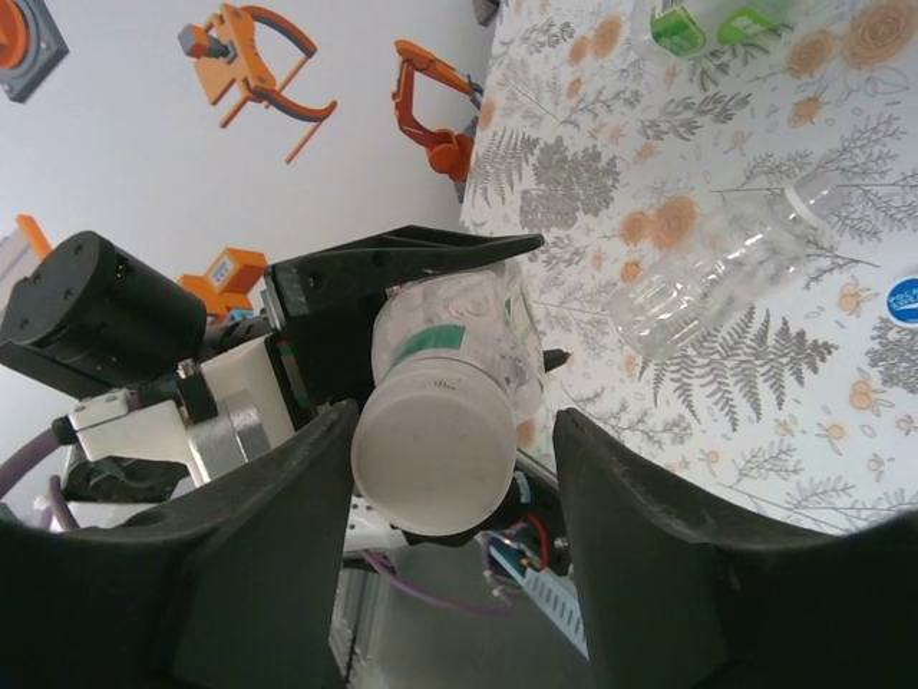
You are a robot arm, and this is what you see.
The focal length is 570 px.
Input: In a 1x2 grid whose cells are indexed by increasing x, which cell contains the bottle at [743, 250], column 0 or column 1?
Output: Column 1
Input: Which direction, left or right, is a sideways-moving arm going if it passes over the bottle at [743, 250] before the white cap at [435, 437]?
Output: Left
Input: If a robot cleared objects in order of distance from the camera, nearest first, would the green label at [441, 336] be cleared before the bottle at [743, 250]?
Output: Yes
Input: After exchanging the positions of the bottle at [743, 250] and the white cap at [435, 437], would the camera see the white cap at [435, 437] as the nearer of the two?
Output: No
